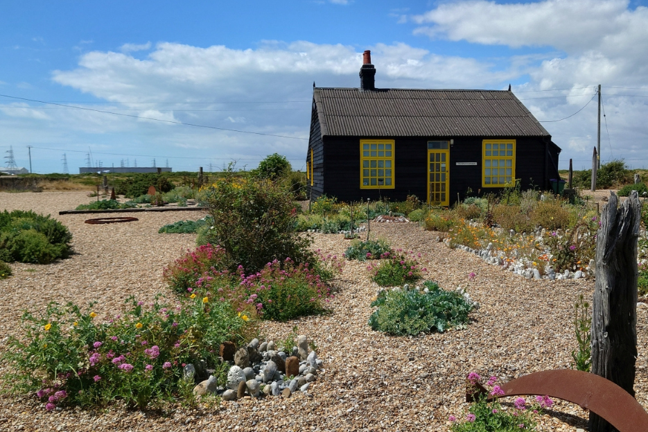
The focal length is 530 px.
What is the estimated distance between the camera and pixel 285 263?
6892 mm

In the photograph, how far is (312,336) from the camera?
5.11 m

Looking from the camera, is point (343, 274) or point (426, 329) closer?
point (426, 329)

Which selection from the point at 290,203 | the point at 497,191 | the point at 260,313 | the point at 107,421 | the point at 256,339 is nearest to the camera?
the point at 107,421

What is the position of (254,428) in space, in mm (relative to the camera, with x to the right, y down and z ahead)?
(-462, 1413, 3505)

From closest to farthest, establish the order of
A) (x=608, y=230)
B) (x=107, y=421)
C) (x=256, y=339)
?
(x=608, y=230) < (x=107, y=421) < (x=256, y=339)

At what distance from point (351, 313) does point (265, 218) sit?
6.91 ft

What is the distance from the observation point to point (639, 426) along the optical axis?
272 centimetres

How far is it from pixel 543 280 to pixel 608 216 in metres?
4.32

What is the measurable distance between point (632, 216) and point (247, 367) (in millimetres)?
3028

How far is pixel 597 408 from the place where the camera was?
115 inches

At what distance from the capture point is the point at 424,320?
201 inches

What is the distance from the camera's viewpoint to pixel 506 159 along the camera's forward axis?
17.8 metres

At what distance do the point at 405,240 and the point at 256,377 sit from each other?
6.72 meters

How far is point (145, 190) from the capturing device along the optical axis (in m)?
26.0

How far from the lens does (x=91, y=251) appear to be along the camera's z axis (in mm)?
10464

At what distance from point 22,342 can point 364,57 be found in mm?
16853

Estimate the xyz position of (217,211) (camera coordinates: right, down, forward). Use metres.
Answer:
(-1.47, -0.07, 7.39)

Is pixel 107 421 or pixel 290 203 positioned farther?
pixel 290 203

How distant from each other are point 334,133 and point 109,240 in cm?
792

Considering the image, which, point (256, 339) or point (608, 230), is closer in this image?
point (608, 230)

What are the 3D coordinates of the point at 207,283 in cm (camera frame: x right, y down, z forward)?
(-141, 83, 651)

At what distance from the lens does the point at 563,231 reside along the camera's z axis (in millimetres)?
9027
